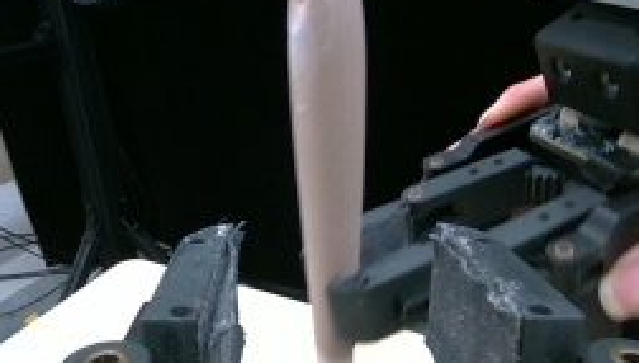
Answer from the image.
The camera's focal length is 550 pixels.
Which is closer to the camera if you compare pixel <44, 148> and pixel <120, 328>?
pixel <120, 328>

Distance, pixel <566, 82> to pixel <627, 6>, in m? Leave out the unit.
0.03

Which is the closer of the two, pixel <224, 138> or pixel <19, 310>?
pixel <224, 138>

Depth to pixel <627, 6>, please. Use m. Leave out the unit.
0.17

